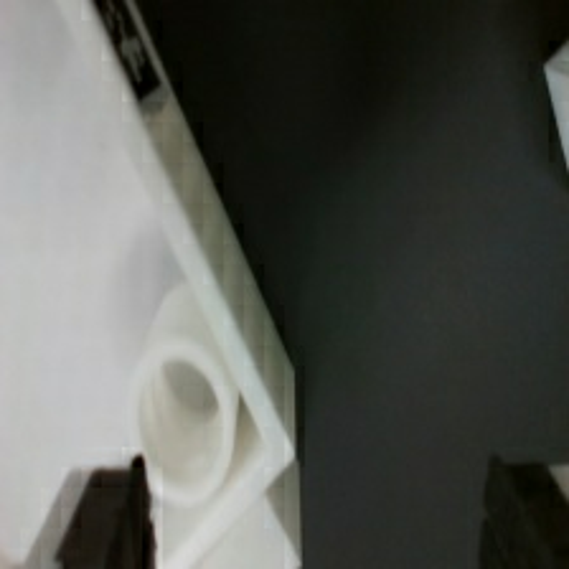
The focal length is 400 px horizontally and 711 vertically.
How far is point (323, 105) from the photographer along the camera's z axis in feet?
0.435

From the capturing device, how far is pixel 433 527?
169 mm

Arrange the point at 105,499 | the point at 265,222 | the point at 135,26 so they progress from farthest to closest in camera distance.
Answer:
the point at 265,222 > the point at 135,26 > the point at 105,499

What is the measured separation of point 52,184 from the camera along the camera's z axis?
13.7 centimetres

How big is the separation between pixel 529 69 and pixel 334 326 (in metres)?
0.080

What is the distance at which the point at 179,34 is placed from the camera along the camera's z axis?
0.128 metres

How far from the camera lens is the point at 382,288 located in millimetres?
146

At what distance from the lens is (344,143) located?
0.135 meters

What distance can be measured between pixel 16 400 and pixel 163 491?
0.239 feet

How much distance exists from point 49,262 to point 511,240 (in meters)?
0.164

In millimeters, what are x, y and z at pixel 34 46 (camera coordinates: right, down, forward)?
(-81, -42, 128)

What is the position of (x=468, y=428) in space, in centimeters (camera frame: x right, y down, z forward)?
(7.1, 3.3, 15.9)

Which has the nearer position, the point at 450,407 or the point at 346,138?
the point at 346,138

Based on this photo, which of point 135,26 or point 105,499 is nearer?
point 105,499

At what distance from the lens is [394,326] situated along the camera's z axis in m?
0.150

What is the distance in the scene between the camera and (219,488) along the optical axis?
129 mm

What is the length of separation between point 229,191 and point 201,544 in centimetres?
6.7

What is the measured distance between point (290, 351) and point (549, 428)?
0.342ft

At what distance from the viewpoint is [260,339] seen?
132 millimetres

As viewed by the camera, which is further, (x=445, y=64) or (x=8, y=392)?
(x=8, y=392)

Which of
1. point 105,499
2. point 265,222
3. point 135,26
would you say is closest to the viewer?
point 105,499

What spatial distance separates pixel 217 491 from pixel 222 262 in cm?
4.2

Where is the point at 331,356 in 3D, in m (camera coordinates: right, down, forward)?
(0.016, 0.016, 0.152)
